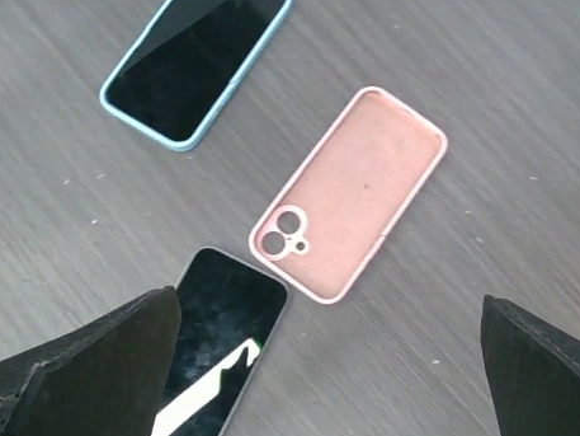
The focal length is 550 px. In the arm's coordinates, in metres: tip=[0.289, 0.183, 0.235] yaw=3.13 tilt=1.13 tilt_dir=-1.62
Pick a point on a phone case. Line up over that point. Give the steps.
Phone case: pixel (324, 225)
Going straight down, the gripper lands at: (304, 349)
Offset right in the image ≈ 0.012 m
Offset up in the image ≈ 0.083 m
Image right, in the arm's axes = (cos(yaw), sin(yaw)) = (cos(3.13), sin(3.13)) = (-1.000, 0.012)
Image up, in the arm's axes = (-sin(yaw), cos(yaw)) = (-0.012, -1.000)
Move = offset right × image right + offset up × image up = 0.012 × (-1.000, 0.012) + 0.083 × (-0.012, -1.000) = (-0.013, -0.083) m
New position = tip + move = (0.289, 0.183) + (-0.013, -0.083) = (0.276, 0.100) m
Length of the move = √((-0.013)² + (-0.083)²) = 0.084 m
Lined up before the move (within 0.02 m)? 0.084 ≥ 0.02, so no
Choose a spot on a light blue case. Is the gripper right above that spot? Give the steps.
Light blue case: pixel (178, 146)
Going straight down, the gripper lands at: (304, 349)
Offset right in the image ≈ -0.090 m
Offset up in the image ≈ 0.134 m
Image right, in the arm's axes = (cos(yaw), sin(yaw)) = (cos(3.13), sin(3.13)) = (-1.000, 0.012)
Image up, in the arm's axes = (-sin(yaw), cos(yaw)) = (-0.012, -1.000)
Move = offset right × image right + offset up × image up = -0.090 × (-1.000, 0.012) + 0.134 × (-0.012, -1.000) = (0.088, -0.135) m
New position = tip + move = (0.289, 0.183) + (0.088, -0.135) = (0.377, 0.048) m
Length of the move = √(0.088² + (-0.135)²) = 0.161 m
Lined up (within 0.02 m)? 0.161 ≥ 0.02, so no
